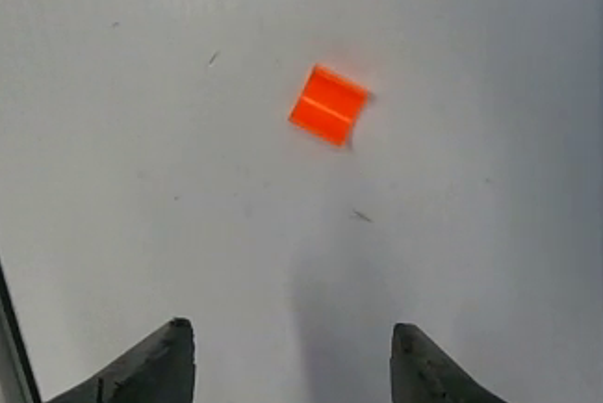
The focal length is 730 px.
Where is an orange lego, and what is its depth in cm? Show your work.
Pixel: (331, 103)
Edges: (315, 135), (343, 78)
Apparent size = sqrt((343 - 315)^2 + (135 - 78)^2) = 64 px
Physical size: about 1.7 cm
Depth = focal length * physical size / apparent size = 730 * 1.7 / 64 = 19.4 cm
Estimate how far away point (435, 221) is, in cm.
20.3
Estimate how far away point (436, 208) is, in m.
0.202
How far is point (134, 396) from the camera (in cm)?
10.5
